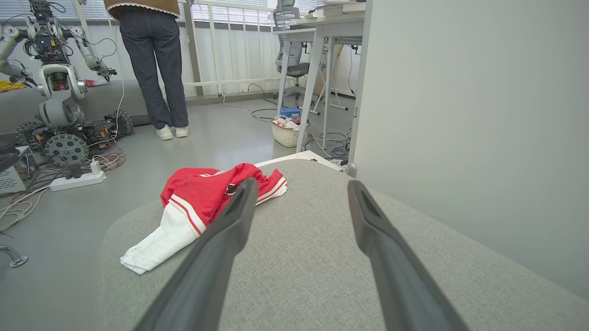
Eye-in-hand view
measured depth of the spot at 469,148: 51.0 cm
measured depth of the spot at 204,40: 260.1 cm
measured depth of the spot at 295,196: 46.0 cm
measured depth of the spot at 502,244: 49.1 cm
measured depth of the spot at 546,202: 41.2 cm
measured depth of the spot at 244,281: 29.3 cm
